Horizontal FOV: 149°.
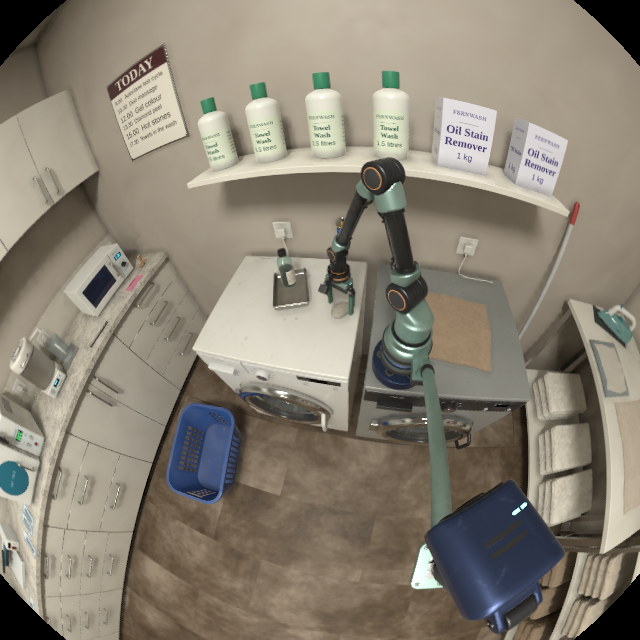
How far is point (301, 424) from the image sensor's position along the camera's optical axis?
1461 millimetres

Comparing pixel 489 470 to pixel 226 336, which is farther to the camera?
pixel 489 470

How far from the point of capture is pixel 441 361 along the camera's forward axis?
2.379 ft

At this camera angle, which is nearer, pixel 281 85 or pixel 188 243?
pixel 281 85

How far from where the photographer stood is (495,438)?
1207 millimetres

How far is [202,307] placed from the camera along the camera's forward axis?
1719 mm

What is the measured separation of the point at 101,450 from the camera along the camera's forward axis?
839 mm

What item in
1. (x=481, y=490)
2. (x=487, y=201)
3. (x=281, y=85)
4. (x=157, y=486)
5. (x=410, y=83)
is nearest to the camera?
(x=410, y=83)

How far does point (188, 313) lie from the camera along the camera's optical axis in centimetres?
161.0

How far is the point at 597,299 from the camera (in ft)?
2.456

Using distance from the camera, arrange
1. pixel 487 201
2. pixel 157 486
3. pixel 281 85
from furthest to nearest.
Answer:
1. pixel 157 486
2. pixel 487 201
3. pixel 281 85

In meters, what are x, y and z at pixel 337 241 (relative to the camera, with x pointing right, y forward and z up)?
(0.045, 0.607, 0.201)

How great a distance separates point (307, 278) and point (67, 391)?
1.353 m

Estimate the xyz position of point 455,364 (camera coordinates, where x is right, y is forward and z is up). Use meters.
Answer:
(0.442, 0.711, -0.145)

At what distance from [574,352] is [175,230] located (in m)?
2.804

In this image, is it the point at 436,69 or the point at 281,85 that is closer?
the point at 436,69

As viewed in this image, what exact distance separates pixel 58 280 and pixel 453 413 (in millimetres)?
2207

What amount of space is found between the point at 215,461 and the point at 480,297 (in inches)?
68.91

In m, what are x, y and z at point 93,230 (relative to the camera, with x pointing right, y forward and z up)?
(-1.543, 1.089, 0.610)

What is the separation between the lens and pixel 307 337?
837 millimetres

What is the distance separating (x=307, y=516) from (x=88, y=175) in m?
2.306

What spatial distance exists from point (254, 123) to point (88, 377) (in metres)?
1.327

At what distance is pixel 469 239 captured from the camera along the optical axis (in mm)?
825
